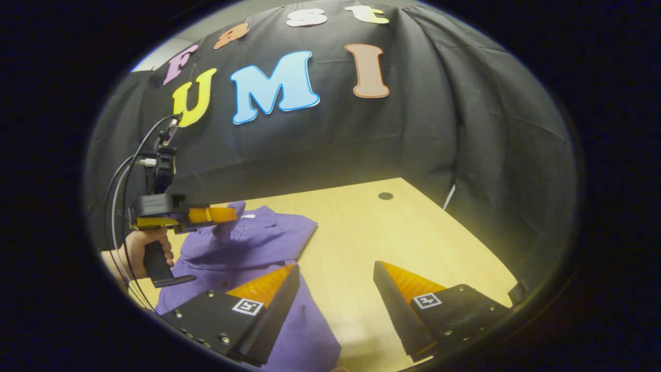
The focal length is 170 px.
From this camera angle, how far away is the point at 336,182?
68.9 centimetres

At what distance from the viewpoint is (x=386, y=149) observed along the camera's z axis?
0.64 m

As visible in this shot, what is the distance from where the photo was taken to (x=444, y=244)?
12.01 inches

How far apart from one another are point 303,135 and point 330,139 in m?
0.10

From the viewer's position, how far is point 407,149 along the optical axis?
0.63m

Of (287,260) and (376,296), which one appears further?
(287,260)

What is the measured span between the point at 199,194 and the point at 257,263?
2.082ft

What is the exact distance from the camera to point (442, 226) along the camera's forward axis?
362 mm

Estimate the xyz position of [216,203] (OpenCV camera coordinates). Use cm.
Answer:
(-57.4, 7.7, 68.7)

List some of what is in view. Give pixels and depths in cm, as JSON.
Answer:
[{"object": "wooden tabletop", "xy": [392, 232], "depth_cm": 38.3}]

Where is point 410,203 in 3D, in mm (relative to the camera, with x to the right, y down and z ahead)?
(258, 48, 495)

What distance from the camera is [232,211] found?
0.31 metres

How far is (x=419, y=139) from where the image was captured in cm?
59.2

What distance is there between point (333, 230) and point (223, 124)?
0.63 meters

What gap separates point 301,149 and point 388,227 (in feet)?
1.44

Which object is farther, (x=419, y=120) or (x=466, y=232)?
(x=419, y=120)

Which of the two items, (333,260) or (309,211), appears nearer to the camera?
(333,260)

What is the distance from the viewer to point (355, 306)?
0.21 meters
